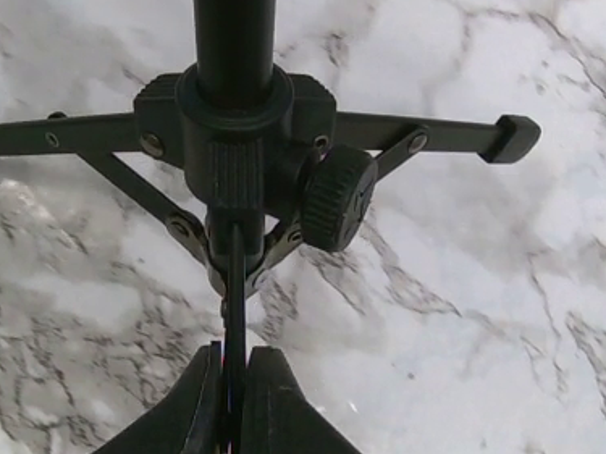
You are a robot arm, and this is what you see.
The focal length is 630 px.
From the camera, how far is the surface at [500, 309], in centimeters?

26

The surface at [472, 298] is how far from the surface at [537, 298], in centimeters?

3

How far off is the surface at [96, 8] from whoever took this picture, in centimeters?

23

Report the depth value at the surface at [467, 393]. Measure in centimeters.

26

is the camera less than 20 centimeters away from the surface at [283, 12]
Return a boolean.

False

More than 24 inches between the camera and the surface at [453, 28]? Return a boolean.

False

